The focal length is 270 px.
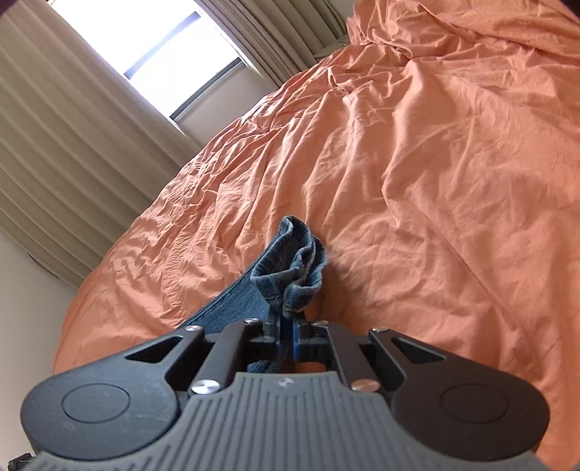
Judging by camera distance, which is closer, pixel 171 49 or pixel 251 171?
pixel 251 171

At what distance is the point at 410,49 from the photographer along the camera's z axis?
0.42 metres

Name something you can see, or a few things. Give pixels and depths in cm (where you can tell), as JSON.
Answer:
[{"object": "wrinkled orange sheet", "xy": [435, 181], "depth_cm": 23.8}, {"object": "window", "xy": [156, 47]}]

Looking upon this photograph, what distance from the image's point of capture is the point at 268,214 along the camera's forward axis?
39.6 centimetres

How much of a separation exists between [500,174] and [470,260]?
9.5cm

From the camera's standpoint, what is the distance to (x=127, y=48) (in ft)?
3.67

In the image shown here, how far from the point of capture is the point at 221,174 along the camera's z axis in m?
0.59

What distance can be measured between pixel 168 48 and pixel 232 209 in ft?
4.92

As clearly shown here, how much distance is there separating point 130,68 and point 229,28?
659 millimetres

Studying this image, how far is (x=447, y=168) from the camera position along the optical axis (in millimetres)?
237

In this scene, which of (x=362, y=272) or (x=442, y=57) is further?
(x=442, y=57)

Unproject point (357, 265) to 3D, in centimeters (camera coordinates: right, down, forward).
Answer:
(6.7, 2.1, 25.5)

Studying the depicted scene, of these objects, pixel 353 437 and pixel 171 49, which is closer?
pixel 353 437

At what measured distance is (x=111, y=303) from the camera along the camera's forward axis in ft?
2.02

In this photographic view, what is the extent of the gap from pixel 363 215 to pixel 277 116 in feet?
1.53

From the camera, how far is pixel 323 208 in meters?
0.33

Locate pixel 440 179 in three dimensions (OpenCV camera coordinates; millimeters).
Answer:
(153, -63, 236)

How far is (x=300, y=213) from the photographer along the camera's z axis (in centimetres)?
34.7
